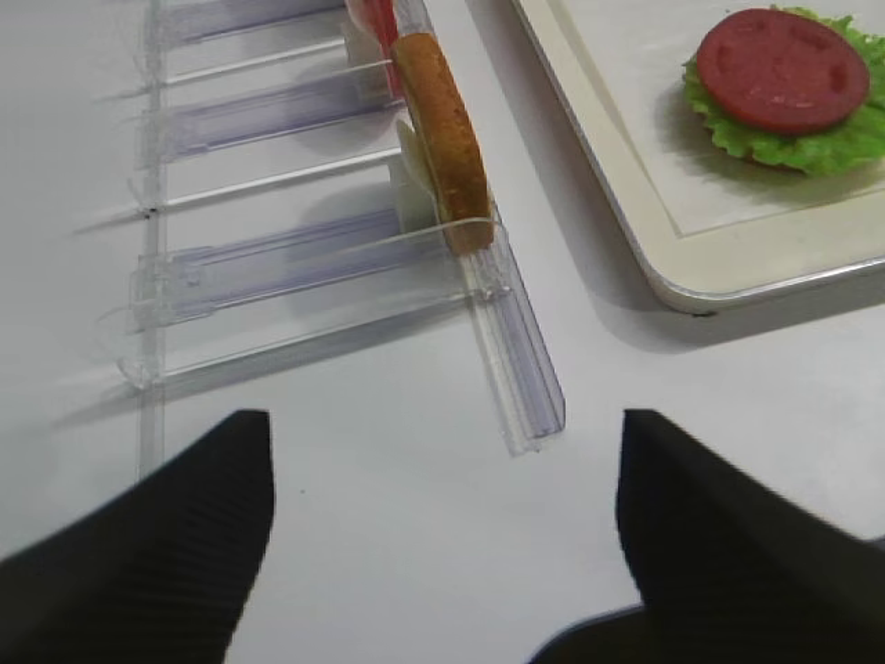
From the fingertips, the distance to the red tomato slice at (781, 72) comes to 0.320m.
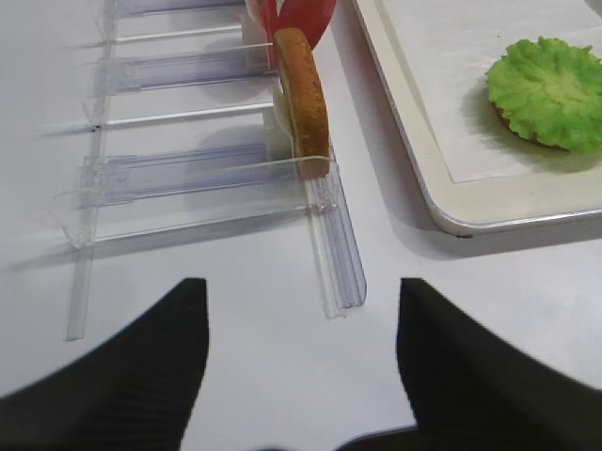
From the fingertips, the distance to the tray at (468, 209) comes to 0.225m.
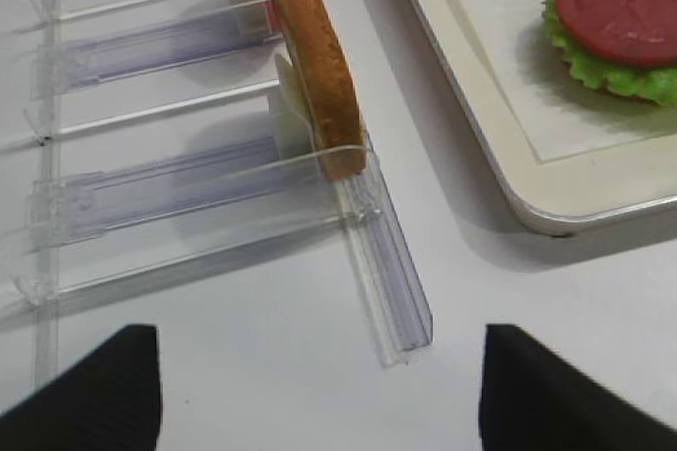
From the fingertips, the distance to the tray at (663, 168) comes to 0.264m.
